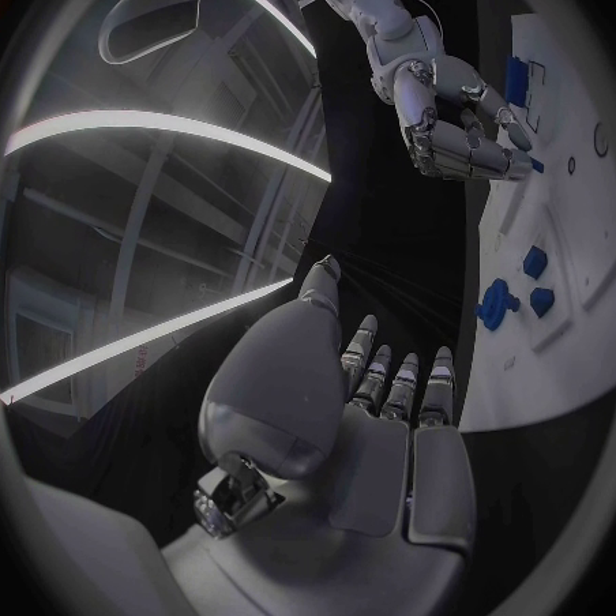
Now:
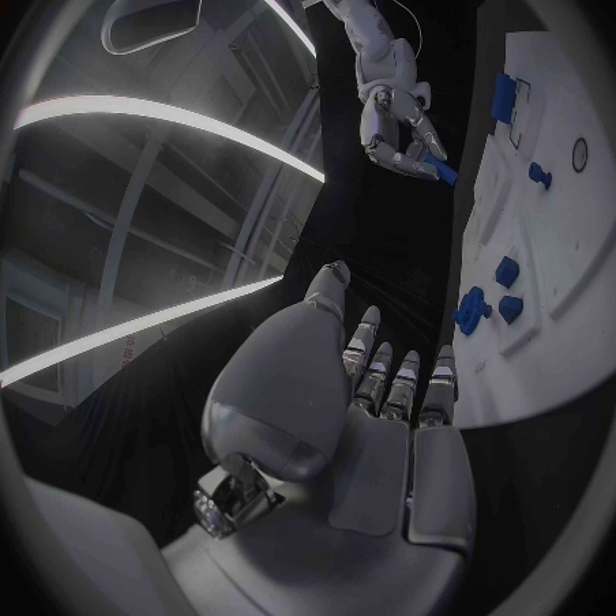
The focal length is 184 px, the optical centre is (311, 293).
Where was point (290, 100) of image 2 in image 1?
[292, 101]
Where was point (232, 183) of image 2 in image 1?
[238, 188]
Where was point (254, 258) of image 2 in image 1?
[263, 262]
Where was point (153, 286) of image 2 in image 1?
[163, 296]
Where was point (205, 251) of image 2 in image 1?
[214, 258]
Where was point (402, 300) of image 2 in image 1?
[415, 296]
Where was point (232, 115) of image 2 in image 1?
[235, 120]
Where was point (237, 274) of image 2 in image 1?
[247, 279]
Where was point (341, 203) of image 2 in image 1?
[349, 201]
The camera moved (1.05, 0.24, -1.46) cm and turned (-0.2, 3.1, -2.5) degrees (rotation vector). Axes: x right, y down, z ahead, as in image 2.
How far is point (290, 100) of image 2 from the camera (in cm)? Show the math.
In image 1: (292, 101)
Lens distortion: small
Corrected for the turn = (292, 101) rotated by (0.2, -3.1, 2.5) degrees = (290, 98)
Shift in y = 98 - 100 = -2 px, too small to triangulate
Depth ~ 247.1 cm
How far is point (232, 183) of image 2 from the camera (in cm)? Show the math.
In image 1: (238, 188)
Lens distortion: too large to triangulate
Depth ~ 233.1 cm
